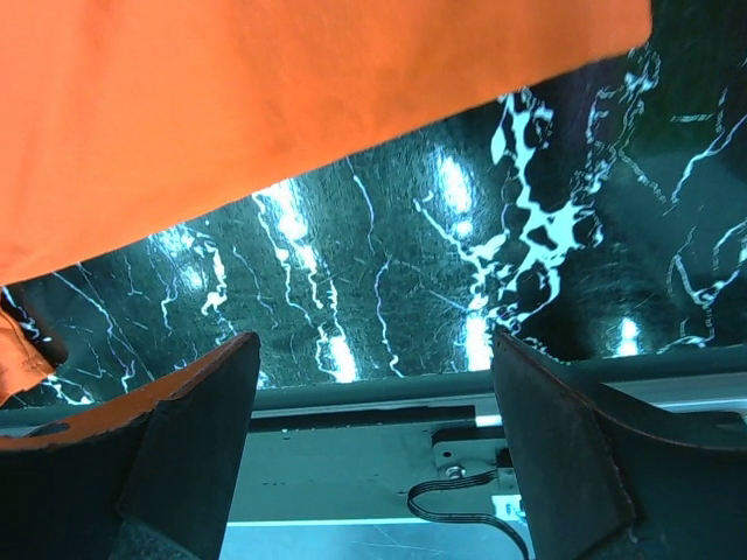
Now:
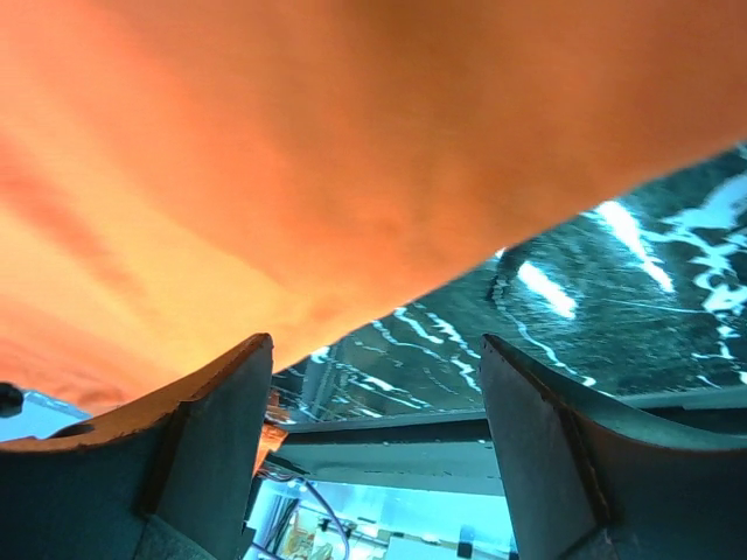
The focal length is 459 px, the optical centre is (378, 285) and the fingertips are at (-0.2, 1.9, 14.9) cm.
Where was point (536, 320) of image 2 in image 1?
[390, 300]
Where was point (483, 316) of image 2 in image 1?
[362, 290]
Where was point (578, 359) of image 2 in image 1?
[397, 338]
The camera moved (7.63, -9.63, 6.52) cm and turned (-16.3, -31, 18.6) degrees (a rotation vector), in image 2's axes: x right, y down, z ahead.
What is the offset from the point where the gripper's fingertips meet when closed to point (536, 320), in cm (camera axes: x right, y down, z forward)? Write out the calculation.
In image 1: (390, 300)
Lens distortion: small
Without the rotation = (390, 300) rotated by (16.3, 31, -18.6) degrees = (654, 103)
Shift in y = 103 - 320 = -217 px
Pixels from centre = 103 - 285 = -182 px
Depth = (focal length * move down - pixels from centre * move ahead) / shift = (459 * (-9.63) - (-182) * 6.52) / (-217) = (-4420.17 - (-1186.64)) / (-217) = -3233.53 / (-217) = 14.9 cm
Right of the camera = (x - centre x) * depth / focal length = (536 - 378) * 14.9 / 459 = 5.1 cm
Down from the camera = (y - centre y) * depth / focal length = (320 - 285) * 14.9 / 459 = 1.1 cm
Offset = (right, down, depth) - fingertips = (5.1, 1.1, 14.9) - (-0.2, 1.9, 14.9) = (5.3, -0.8, 0.0) cm
Between the fingers? no
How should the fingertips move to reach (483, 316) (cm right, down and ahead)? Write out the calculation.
In image 1: (362, 290)
Lens distortion: small
Without the rotation = (362, 290) rotated by (16.3, 31, -18.6) degrees = (613, 106)
Shift in y = 106 - 316 = -210 px
Pixels from centre = 106 - 285 = -179 px
Depth = (focal length * move down - pixels from centre * move ahead) / shift = (459 * (-9.63) - (-179) * 6.52) / (-210) = (-4420.17 - (-1167.08)) / (-210) = -3253.09 / (-210) = 15.5 cm
Right of the camera = (x - centre x) * depth / focal length = (483 - 378) * 15.5 / 459 = 3.5 cm
Down from the camera = (y - centre y) * depth / focal length = (316 - 285) * 15.5 / 459 = 1.0 cm
Offset = (right, down, depth) - fingertips = (3.5, 1.0, 15.5) - (-0.2, 1.9, 14.9) = (3.7, -0.9, 0.6) cm
Between the fingers? maybe
